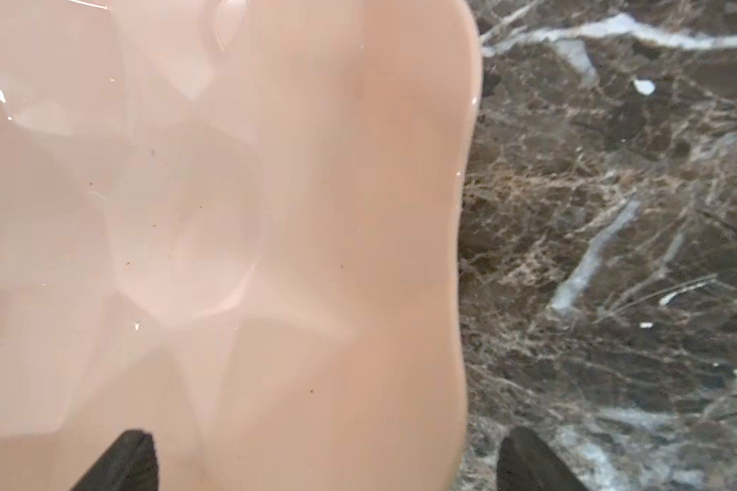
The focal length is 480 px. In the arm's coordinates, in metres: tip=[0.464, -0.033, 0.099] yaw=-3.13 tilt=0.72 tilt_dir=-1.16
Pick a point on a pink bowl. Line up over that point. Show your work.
Pink bowl: at (163, 129)
Where the gripper would land: (400, 377)
Offset right in the image ≈ -0.104 m
Offset up in the image ≈ 0.096 m
Image right, in the arm's axes = (cos(yaw), sin(yaw)) = (cos(-3.13), sin(-3.13)) = (-1.000, -0.012)
Image up, in the arm's axes = (-sin(yaw), cos(yaw)) = (0.012, -1.000)
Move = offset right × image right + offset up × image up = -0.104 × (-1.000, -0.012) + 0.096 × (0.012, -1.000) = (0.105, -0.095) m
Target = tip + move = (0.464, -0.033) + (0.105, -0.095) = (0.569, -0.128) m
Distance to move = √(0.105² + (-0.095)²) = 0.142 m
Lined up already (within 0.02 m)? 0.142 ≥ 0.02, so no
